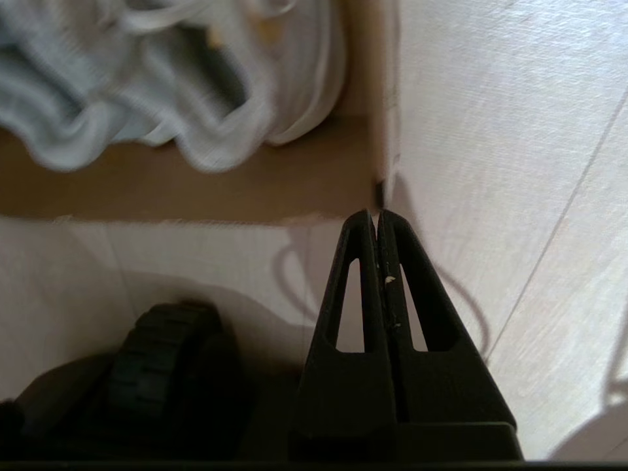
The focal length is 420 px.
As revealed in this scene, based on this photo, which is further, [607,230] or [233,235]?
[233,235]

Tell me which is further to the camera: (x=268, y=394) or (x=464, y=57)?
(x=268, y=394)

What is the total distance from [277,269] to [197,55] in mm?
251

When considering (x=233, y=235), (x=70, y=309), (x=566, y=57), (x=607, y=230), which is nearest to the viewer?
(x=566, y=57)

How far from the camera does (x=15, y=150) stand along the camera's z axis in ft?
0.965

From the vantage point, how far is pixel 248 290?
1.456 feet

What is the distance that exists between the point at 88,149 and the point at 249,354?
34.6 centimetres

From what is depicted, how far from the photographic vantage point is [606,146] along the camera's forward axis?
0.909 feet

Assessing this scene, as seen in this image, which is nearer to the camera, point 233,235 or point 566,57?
point 566,57

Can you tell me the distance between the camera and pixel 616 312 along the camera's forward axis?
14.33 inches

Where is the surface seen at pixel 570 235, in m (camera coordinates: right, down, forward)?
(0.206, 0.000, 0.326)

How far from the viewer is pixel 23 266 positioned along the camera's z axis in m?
0.493

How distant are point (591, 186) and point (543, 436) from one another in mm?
361

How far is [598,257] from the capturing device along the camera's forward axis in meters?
0.332

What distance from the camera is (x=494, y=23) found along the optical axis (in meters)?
0.247

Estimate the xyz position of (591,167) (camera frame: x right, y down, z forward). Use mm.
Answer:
(197, -49, 288)

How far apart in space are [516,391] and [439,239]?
0.236m

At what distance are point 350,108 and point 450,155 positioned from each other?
8.7 centimetres

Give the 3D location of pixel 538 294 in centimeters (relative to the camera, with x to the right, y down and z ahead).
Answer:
(20.3, 5.4, 37.0)

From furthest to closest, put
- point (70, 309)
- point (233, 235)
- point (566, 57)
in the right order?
point (70, 309) > point (233, 235) > point (566, 57)

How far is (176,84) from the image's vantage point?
195mm

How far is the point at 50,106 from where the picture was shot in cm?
22.1

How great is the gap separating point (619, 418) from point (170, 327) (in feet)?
1.640
